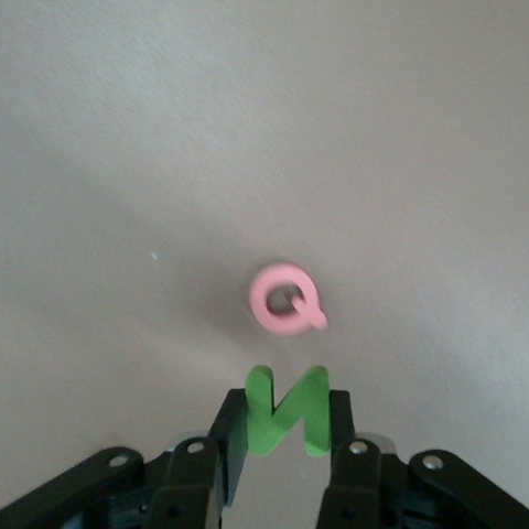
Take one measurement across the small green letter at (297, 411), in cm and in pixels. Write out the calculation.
Physical size ≈ 2.8 cm
Opposite edges: (248, 411), (328, 411)
Apparent size = 328 − 248 = 80 px
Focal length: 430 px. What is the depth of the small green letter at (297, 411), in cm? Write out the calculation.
Distance = focal length × physical size / apparent size = 430 × 2.8 / 80 = 15.1 cm
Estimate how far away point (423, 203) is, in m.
0.211
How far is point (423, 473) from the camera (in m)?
0.106
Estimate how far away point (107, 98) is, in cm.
19.3
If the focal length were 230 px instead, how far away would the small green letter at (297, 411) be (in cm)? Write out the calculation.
Distance = focal length × physical size / apparent size = 230 × 2.8 / 80 = 8.1 cm
